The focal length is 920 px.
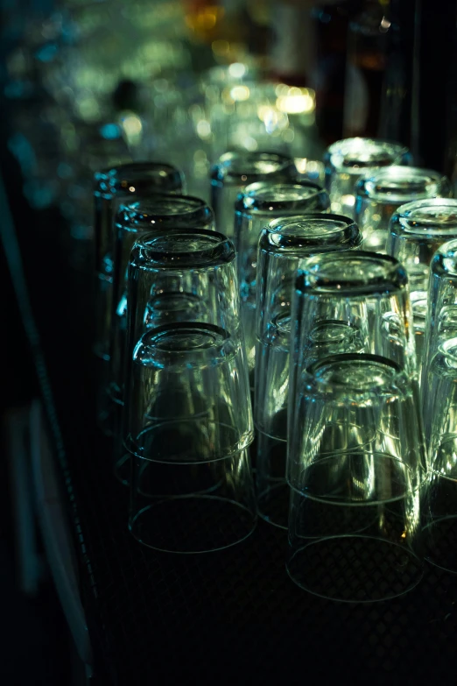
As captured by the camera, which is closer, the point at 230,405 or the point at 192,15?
the point at 230,405

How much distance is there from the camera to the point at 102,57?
7.50ft

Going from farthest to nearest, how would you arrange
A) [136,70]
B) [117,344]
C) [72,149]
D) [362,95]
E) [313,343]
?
[136,70]
[72,149]
[362,95]
[117,344]
[313,343]

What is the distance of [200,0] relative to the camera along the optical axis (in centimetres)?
225

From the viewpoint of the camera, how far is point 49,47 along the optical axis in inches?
91.7

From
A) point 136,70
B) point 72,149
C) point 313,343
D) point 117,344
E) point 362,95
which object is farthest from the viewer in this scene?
point 136,70

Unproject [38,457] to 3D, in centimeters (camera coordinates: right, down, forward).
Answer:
(-24, 14, 114)

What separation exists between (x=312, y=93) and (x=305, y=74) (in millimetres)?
134

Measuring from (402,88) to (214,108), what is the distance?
453 mm

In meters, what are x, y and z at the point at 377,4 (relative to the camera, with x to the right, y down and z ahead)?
(0.20, -0.44, 1.21)

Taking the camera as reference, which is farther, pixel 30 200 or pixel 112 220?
pixel 30 200

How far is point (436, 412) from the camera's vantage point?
67cm

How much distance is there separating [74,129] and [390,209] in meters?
1.05

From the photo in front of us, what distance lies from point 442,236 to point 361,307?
0.44 ft

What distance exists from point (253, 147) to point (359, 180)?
561 mm

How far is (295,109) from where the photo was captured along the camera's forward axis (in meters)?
1.53

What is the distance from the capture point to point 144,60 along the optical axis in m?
2.22

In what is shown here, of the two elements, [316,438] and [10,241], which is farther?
[10,241]

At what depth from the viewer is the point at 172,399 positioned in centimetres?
79

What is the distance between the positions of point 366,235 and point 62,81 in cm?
149

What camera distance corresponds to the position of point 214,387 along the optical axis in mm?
720

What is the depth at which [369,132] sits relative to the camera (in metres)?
1.29

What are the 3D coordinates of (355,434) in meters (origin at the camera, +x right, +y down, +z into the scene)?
(0.09, 0.07, 0.66)
